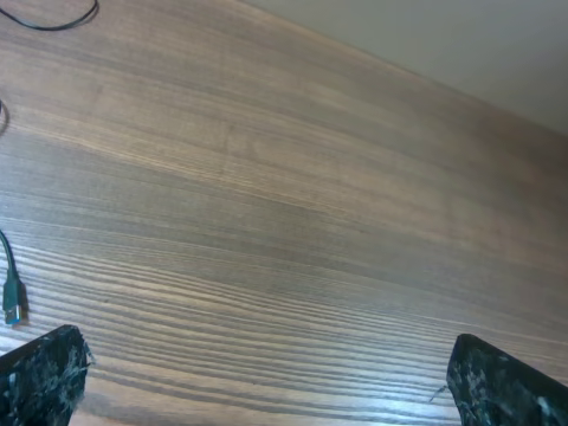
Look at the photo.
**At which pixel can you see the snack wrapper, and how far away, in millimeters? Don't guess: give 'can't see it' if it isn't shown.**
can't see it

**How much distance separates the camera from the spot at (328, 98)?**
628 mm

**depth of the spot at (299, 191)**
514 mm

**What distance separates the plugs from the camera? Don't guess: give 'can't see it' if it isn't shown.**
317 mm

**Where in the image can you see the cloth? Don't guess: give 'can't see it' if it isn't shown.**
can't see it

